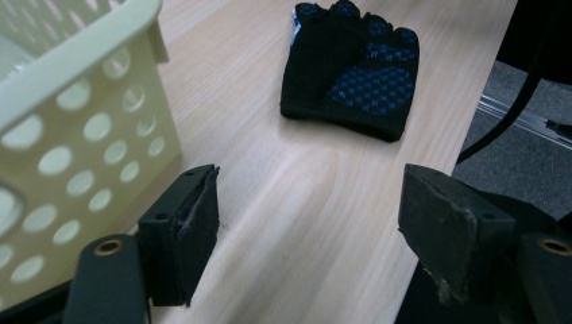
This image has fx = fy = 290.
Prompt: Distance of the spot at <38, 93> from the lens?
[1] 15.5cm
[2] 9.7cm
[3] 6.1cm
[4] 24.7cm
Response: 3

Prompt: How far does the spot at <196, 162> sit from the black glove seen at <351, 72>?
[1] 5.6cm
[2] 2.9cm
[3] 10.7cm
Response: 3

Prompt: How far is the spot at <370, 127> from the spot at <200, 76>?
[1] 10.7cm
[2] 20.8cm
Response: 1

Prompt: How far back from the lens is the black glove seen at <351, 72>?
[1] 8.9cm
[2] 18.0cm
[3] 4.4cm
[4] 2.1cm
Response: 2

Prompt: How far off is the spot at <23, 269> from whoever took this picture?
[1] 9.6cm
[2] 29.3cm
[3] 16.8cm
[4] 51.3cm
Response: 1

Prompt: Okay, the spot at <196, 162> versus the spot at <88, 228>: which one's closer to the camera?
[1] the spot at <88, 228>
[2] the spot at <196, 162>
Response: 1

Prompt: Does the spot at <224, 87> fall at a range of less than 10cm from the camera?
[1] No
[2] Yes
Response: 1

